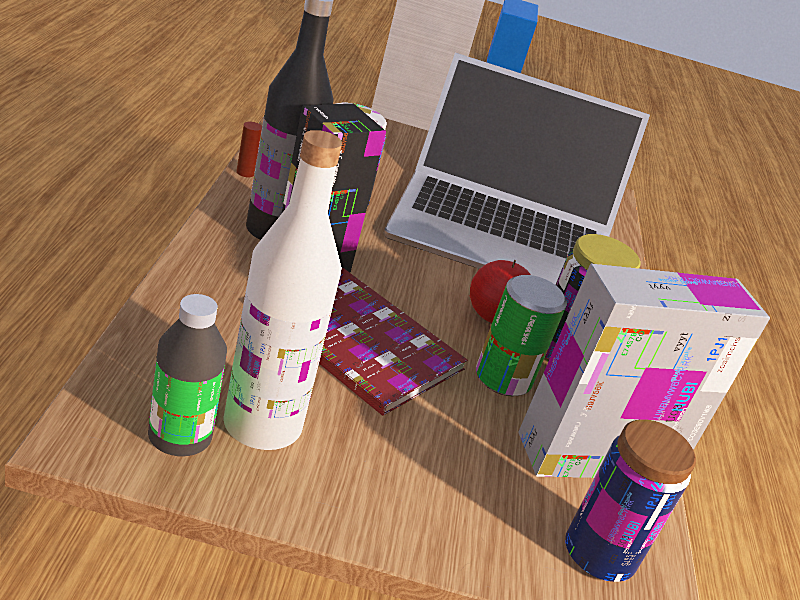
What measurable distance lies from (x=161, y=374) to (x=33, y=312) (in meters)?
1.424

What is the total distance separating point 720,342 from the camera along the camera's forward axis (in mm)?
836

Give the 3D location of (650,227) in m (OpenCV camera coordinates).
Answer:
(0.876, -0.253, 3.184)

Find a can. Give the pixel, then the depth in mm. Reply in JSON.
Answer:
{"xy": [520, 335], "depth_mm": 945}

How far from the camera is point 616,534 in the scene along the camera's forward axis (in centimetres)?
77.4

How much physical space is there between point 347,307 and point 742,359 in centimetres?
42.4

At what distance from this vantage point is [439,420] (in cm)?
93.5

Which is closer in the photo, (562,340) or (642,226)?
(562,340)

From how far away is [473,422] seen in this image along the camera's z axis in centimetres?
94.5

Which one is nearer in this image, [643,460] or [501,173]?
[643,460]

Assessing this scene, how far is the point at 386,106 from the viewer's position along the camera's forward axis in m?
3.104

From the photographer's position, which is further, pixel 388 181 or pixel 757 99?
pixel 757 99

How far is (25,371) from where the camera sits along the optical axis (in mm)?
1893

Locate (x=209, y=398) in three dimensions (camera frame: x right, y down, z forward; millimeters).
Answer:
(-164, 85, 785)

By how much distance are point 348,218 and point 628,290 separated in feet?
1.234

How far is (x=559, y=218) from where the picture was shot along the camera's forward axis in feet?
4.436

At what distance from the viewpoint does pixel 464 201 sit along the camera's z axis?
1321 millimetres

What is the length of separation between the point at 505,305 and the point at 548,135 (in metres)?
0.495

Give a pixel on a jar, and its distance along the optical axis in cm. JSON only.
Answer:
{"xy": [630, 499], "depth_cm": 75.3}
